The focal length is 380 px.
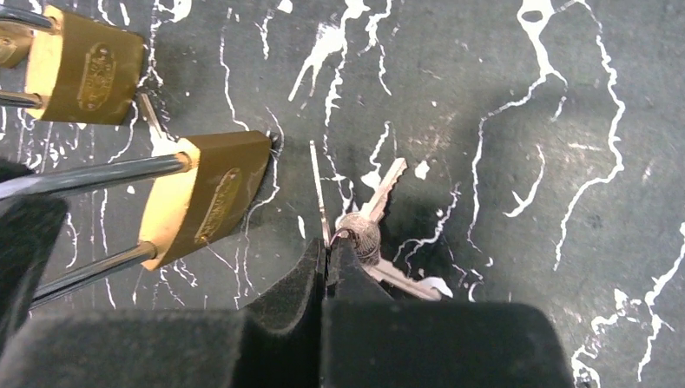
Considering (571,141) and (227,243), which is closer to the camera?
(571,141)

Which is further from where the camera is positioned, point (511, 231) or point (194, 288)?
point (194, 288)

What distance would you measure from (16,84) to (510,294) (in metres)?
0.289

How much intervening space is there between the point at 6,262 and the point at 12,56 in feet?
0.648

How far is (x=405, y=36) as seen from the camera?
5.74 inches

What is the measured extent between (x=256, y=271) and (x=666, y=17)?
0.183 metres

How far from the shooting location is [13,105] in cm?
15.5

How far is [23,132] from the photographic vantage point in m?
0.227

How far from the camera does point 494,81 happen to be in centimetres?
13.7

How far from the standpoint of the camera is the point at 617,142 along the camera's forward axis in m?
0.125

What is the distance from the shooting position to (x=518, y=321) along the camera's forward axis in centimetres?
3.3

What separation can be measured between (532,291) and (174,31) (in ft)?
0.641

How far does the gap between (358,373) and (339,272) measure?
7.2cm

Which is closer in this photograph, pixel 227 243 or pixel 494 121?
pixel 494 121

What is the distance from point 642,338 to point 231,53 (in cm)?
20.0

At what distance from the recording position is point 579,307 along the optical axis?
0.442ft

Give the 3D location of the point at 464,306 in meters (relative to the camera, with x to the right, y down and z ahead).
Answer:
(0.011, 0.010, 0.033)

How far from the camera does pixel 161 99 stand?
189mm

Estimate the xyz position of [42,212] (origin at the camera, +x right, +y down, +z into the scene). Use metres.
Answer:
(-0.069, 0.004, 0.087)

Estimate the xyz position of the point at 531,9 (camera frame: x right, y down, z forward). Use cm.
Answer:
(6.6, -6.5, 13.0)

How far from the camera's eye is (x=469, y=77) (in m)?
0.140
